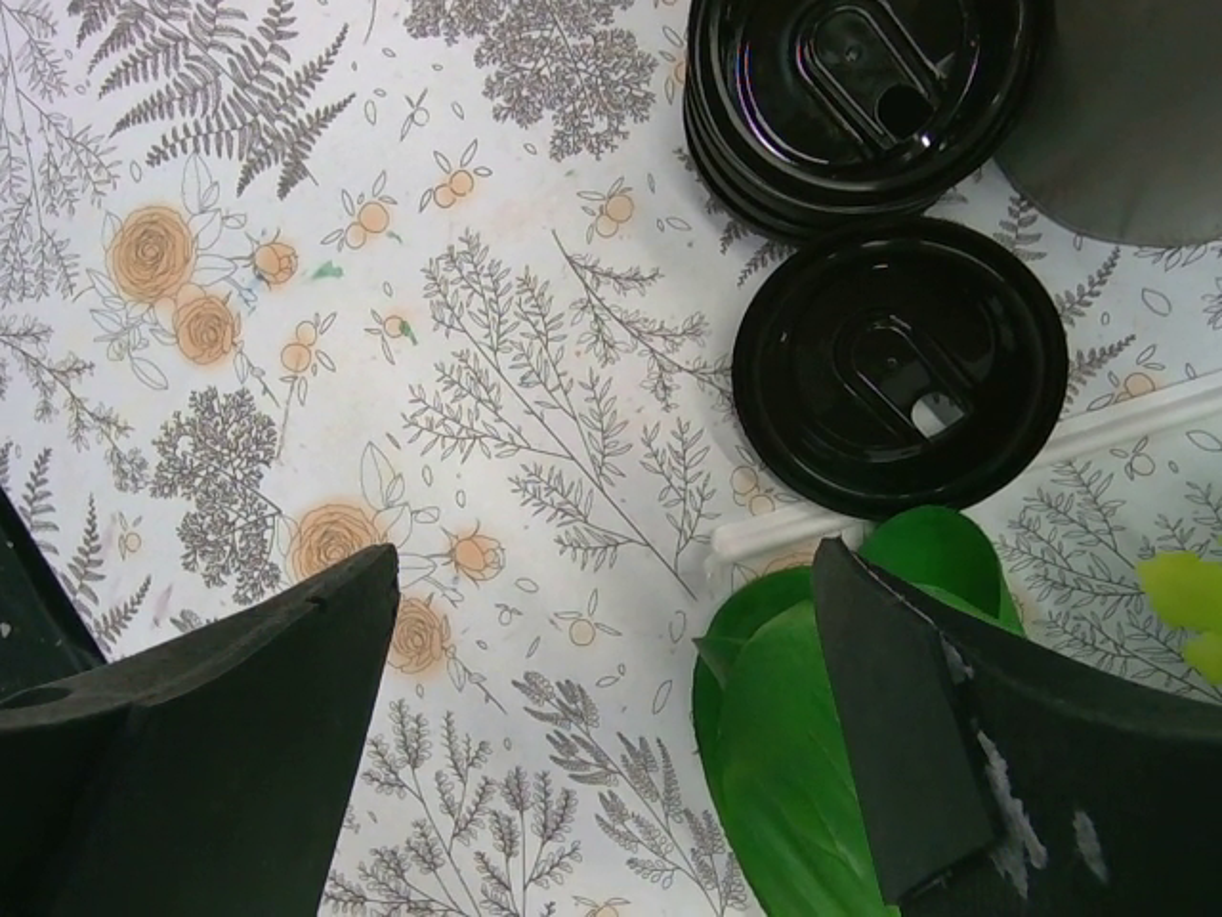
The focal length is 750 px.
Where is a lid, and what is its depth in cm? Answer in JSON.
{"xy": [902, 354], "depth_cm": 22.6}
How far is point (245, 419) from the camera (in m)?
0.29
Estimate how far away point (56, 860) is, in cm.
6.1
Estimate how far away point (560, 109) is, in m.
0.27
